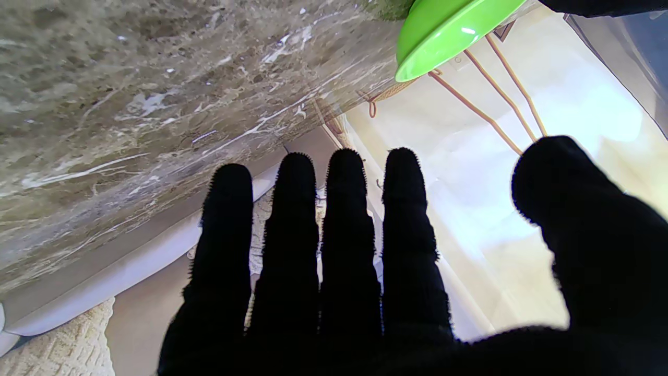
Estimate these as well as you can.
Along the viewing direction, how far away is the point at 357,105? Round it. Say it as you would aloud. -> Fifty-six centimetres.
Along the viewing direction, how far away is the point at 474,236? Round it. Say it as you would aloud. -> Fifty-five centimetres.
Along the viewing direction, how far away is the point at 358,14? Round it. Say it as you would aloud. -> Twenty-four centimetres.
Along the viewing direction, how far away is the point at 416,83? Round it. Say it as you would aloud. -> Sixty-two centimetres.
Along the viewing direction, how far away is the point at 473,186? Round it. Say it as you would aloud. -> Fifty-eight centimetres.
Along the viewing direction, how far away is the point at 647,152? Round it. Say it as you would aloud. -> Sixty-five centimetres.
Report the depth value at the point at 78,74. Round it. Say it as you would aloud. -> Fourteen centimetres.
